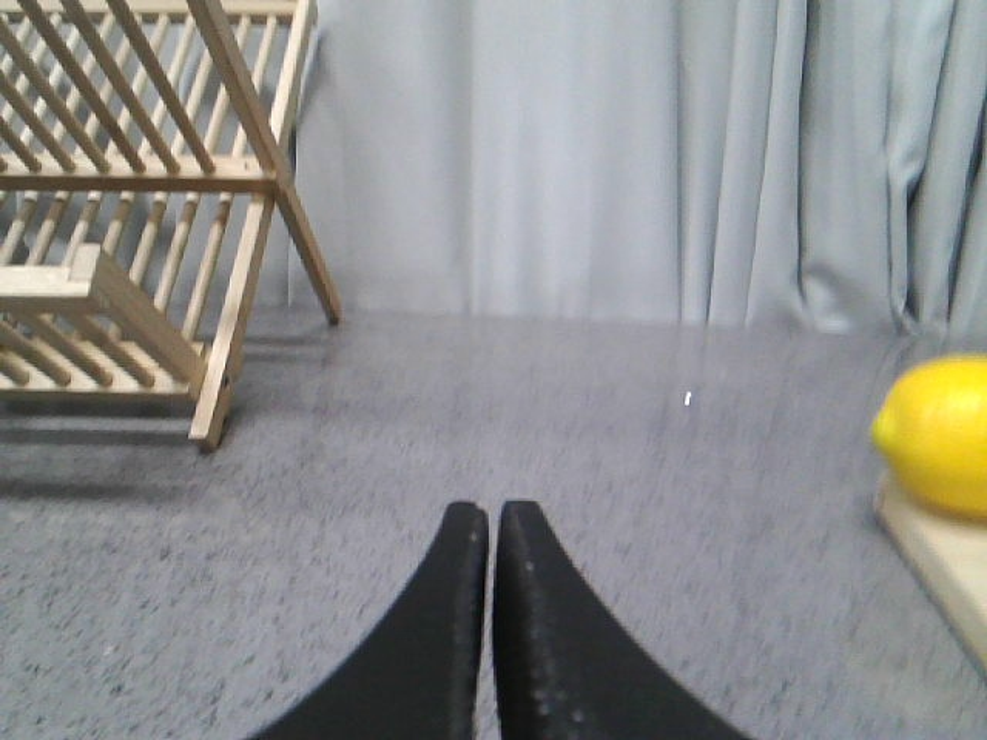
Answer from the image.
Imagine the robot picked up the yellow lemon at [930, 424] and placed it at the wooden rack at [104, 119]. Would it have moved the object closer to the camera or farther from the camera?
farther
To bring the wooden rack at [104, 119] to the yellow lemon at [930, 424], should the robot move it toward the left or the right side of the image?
right
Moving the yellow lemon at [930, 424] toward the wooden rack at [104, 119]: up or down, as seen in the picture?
up
